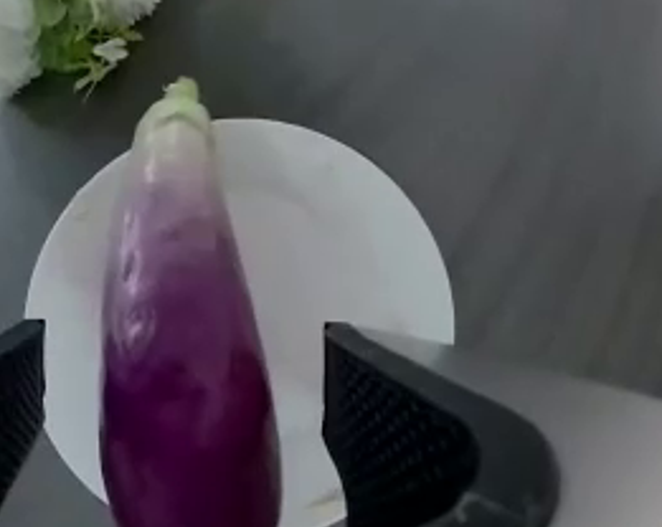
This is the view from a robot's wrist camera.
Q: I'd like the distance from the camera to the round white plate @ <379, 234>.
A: 6.0 inches from the camera.
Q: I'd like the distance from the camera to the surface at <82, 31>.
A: 5.8 inches from the camera.
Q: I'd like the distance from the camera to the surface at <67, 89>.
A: 6.3 inches from the camera.
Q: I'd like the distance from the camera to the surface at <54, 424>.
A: 4.5 inches from the camera.
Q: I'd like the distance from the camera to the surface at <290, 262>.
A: 5.8 inches from the camera.
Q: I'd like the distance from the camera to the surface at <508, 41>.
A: 7.8 inches from the camera.
